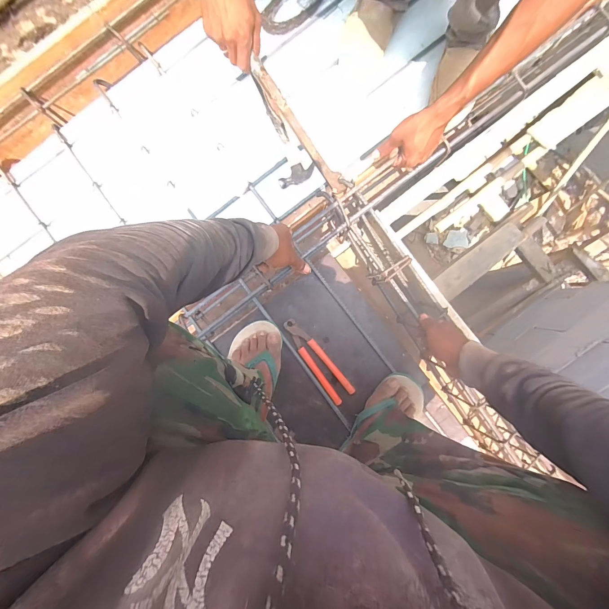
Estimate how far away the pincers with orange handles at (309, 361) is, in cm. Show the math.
Edge pixels: (283, 323), (341, 400)
Physical span ≈ 22.2 cm
Span in pixels = √((341 - 283)² + (400 - 323)²) = 96 px
Focal length ≈ 310 px
Distance = focal length × physical span / span in pixels = 310 × 22.2 / 96 = 71.7 cm
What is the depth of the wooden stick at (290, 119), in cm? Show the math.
Edge pixels: (251, 64), (343, 193)
Physical span ≈ 31.4 cm
Span in pixels = √((343 - 251)² + (193 - 64)²) = 158 px
Distance = focal length × physical span / span in pixels = 310 × 31.4 / 158 = 61.6 cm
